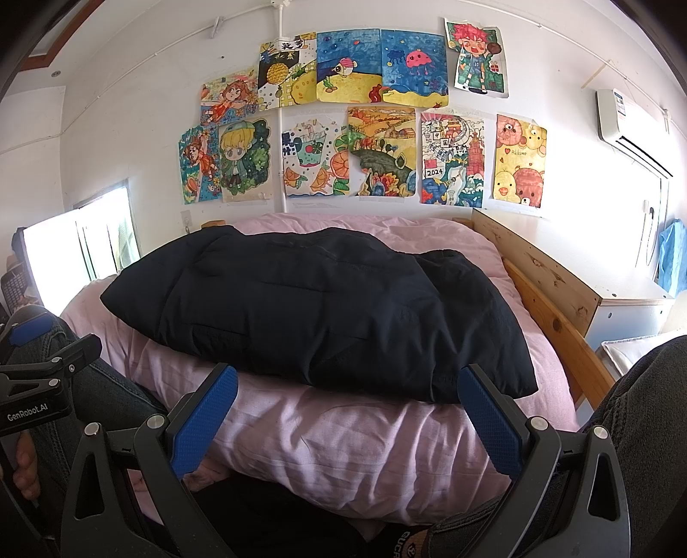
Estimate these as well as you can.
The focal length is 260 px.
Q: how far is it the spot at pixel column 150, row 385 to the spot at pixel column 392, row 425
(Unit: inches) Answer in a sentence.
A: The distance separating the spot at pixel column 150, row 385 and the spot at pixel column 392, row 425 is roughly 14.2 inches.
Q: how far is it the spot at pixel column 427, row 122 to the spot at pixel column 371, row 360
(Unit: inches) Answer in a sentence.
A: The distance separating the spot at pixel column 427, row 122 and the spot at pixel column 371, row 360 is roughly 35.7 inches.
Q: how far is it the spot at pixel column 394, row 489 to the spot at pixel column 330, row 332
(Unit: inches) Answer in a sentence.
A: The distance separating the spot at pixel column 394, row 489 and the spot at pixel column 330, row 332 is roughly 7.7 inches.
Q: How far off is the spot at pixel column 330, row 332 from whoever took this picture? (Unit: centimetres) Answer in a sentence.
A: In camera coordinates, the spot at pixel column 330, row 332 has a depth of 25.2 centimetres.
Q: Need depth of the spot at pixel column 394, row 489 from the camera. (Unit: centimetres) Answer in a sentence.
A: Relative to the camera, the spot at pixel column 394, row 489 sits at a depth of 23.1 centimetres.
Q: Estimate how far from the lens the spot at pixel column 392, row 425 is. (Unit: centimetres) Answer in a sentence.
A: The spot at pixel column 392, row 425 lies at roughly 25.6 centimetres from the camera.
